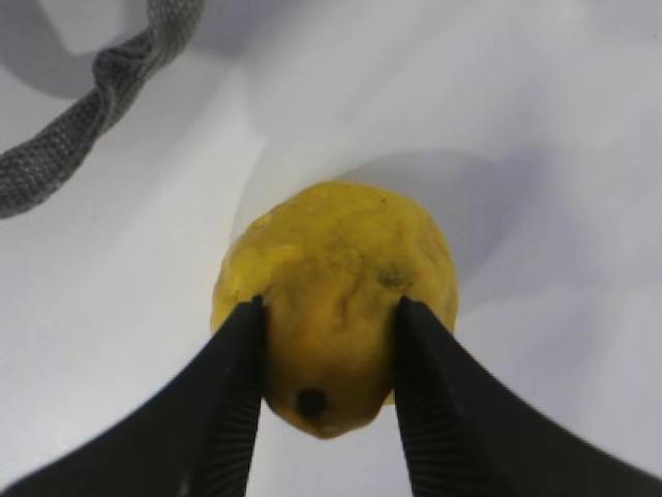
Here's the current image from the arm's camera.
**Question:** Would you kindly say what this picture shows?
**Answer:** A wrist-camera view looks down past two dark gripper fingers at a rounded yellow object on a pale surface.

**Question:** The spot near 336,295 — how much sideways and how much up or down to line up, in centimetres?
**Answer:** right: 0.2 and up: 1.2

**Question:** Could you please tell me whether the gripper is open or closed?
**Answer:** The gripper is partly open, with its two dark fingers apart.

**Question:** Need depth of the spot near 336,295 from the camera. [centimetres] Just the number.
**Answer:** 11.5

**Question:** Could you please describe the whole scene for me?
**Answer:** A rounded, yellow object with a small dark spot at its lower end sits on a white or pale grey surface, casting soft shadows. Two dark gripper fingers reach in from the bottom of the view, one on each side of the object's lower part. A twisted, dark grey strip that looks like fabric lies in the upper left.

